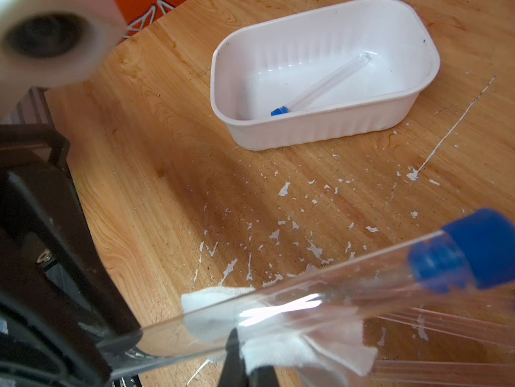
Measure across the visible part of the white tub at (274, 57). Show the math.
True span ≈ 17.0 cm
Edges: (309, 11), (338, 137)
Span in pixels = √((338 − 309)² + (137 − 11)²) = 129 px
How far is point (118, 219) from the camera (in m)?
0.334
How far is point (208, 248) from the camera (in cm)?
29.0
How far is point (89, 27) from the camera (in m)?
0.070
